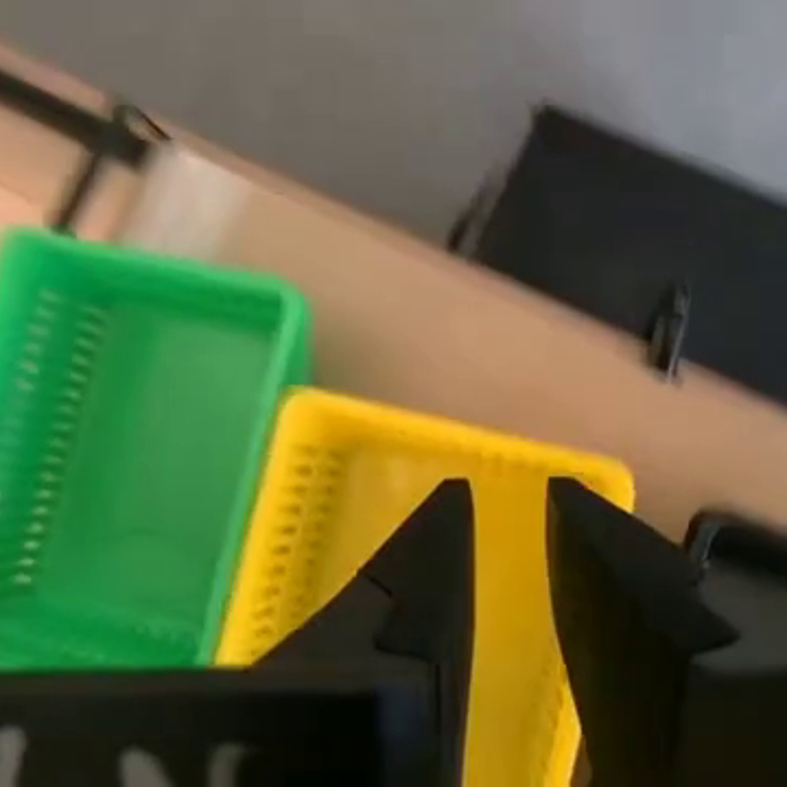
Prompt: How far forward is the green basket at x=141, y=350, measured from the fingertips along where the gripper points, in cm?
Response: ~18.7 centimetres

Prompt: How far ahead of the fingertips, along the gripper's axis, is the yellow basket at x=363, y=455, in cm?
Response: ~15.0 centimetres

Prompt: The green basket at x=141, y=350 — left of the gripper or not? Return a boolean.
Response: True

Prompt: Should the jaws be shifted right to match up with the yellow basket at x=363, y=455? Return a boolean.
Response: False

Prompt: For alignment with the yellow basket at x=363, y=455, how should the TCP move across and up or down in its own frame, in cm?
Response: Left by 4.0 centimetres / down by 6.2 centimetres

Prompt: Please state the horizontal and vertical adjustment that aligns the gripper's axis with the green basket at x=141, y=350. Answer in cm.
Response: Left by 13.6 centimetres / down by 3.2 centimetres

